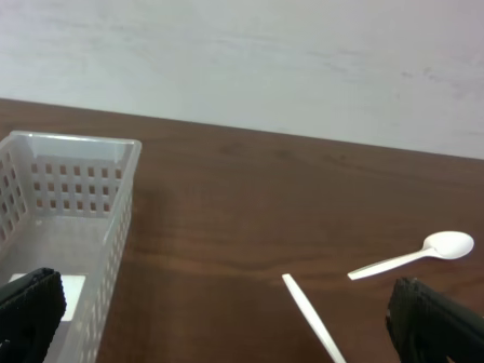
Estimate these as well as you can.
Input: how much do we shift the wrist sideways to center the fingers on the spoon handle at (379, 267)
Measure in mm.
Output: 160 millimetres to the right
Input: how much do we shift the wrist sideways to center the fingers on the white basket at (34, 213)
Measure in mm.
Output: 201 millimetres to the left
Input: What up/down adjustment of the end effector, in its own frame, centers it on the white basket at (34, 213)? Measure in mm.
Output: 119 millimetres down
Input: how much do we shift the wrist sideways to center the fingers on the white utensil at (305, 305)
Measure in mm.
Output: 71 millimetres to the right
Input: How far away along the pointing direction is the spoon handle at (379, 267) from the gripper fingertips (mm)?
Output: about 219 millimetres
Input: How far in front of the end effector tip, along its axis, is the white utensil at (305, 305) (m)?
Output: about 0.163 metres
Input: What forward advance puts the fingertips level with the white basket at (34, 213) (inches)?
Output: about 9.5 inches
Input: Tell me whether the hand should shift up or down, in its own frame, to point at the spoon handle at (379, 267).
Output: down
